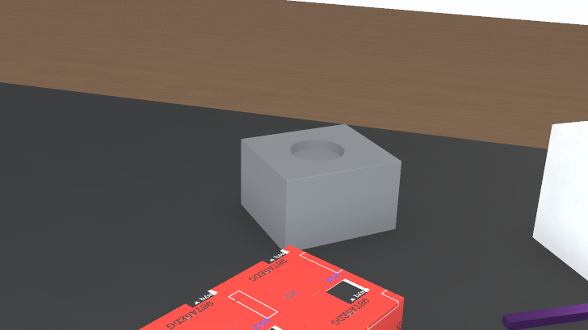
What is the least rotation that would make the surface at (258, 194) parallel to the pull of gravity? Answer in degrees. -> 0
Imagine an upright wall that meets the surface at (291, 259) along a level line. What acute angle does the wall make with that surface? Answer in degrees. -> 90
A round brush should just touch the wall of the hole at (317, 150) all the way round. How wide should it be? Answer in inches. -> 1.9
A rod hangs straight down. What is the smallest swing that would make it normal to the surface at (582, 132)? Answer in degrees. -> 0
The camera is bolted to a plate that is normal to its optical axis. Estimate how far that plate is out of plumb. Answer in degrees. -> 24
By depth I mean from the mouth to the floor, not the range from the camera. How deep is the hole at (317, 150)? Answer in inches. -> 0.3
